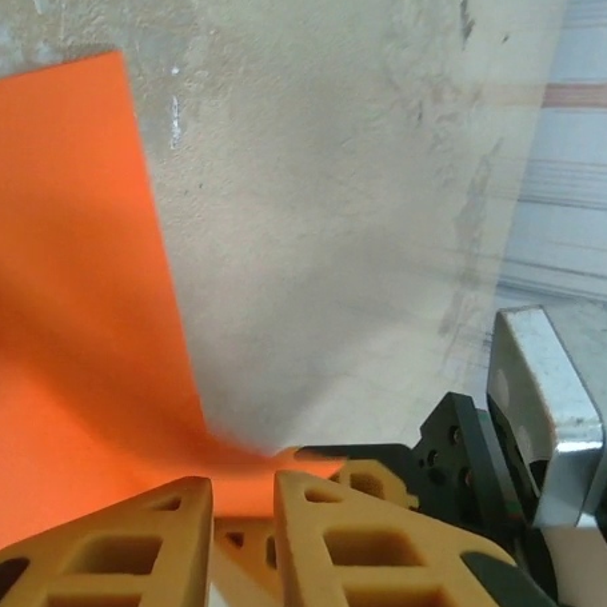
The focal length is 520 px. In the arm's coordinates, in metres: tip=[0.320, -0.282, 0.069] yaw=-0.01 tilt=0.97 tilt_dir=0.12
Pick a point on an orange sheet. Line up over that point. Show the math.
Orange sheet: at (4, 388)
Going straight down, the gripper lands at: (54, 404)
Gap right in the image ≈ -0.011 m
Gap up in the image ≈ 0.010 m
Image right, in the arm's axes = (cos(yaw), sin(yaw)) = (cos(-0.01), sin(-0.01)) = (1.000, -0.010)
Image up, in the arm's axes = (-sin(yaw), cos(yaw)) = (0.010, 1.000)
Move = gap right × image right + gap up × image up = -0.011 × (1.000, -0.010) + 0.010 × (0.010, 1.000) = (-0.011, 0.010) m
New position = tip + move = (0.320, -0.282) + (-0.011, 0.010) = (0.309, -0.272) m
Distance to move = √((-0.011)² + 0.010²) = 0.015 m
Lined up to begin with (within 0.02 m)? 0.015 < 0.02, so yes
